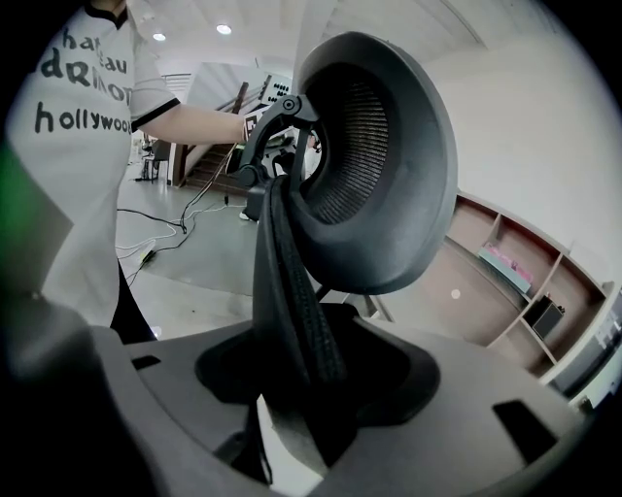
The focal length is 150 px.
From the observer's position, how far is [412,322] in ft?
1.615

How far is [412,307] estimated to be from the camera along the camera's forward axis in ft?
1.906

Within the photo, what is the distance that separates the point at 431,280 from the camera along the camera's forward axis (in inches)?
28.68

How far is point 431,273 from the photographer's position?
0.744 metres

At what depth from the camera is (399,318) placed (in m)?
0.491

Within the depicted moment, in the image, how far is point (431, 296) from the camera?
70.8 cm

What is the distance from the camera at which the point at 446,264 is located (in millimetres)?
661

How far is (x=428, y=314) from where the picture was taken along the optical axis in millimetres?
576

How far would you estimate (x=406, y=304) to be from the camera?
1.925ft
